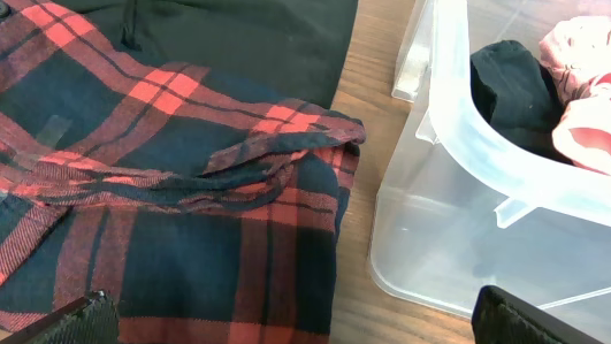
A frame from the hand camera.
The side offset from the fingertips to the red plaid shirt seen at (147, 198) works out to 67 millimeters left.
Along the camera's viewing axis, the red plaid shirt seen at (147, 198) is 180 millimeters out.
